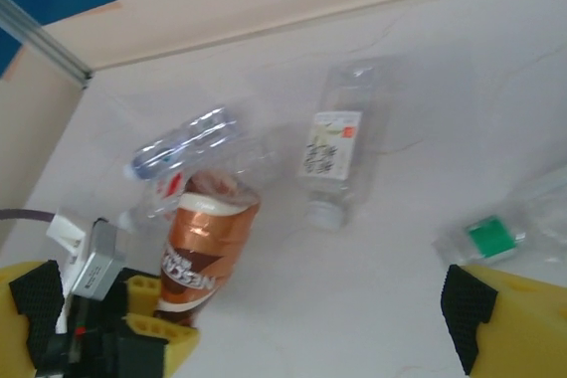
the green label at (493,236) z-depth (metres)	0.301
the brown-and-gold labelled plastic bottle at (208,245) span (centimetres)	12.4
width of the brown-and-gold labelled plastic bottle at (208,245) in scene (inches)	2.1
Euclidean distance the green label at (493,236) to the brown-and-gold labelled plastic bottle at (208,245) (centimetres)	22.1
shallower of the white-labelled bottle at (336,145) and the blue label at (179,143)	white-labelled bottle
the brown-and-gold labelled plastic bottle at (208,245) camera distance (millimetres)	276
